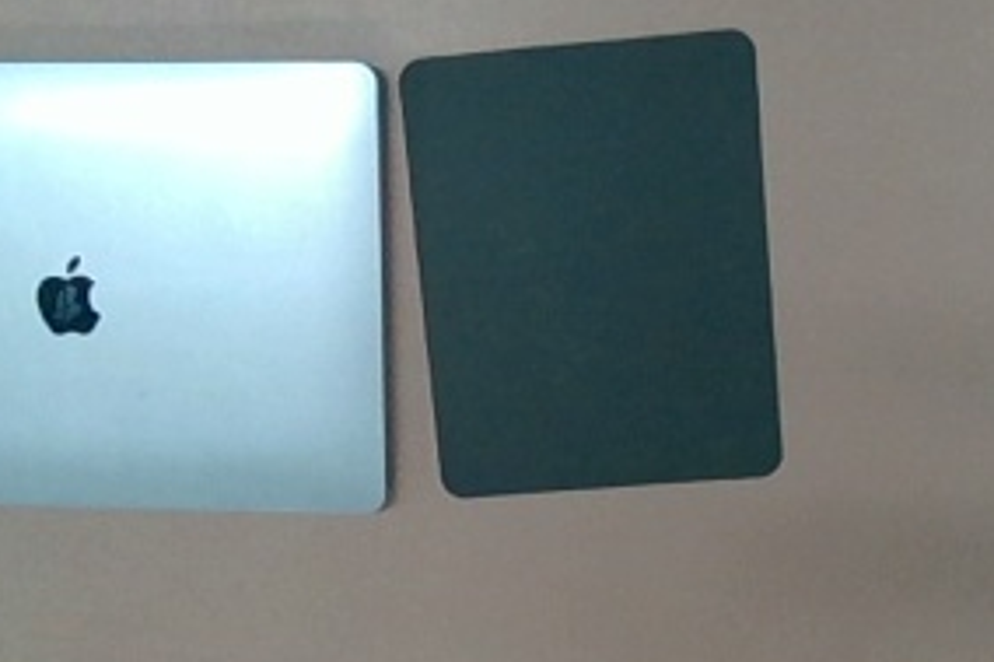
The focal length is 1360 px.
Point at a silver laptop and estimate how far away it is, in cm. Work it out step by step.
Location: (57, 278)
Opposite edges: (64, 64), (64, 506)
Span in pixels = 506 - 64 = 442 px
Physical span ≈ 21.1 cm
Depth = focal length * physical span / span in pixels = 1360 * 21.1 / 442 = 64.9 cm
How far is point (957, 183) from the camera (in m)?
0.625
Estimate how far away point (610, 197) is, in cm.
63.1
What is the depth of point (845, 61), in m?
0.618
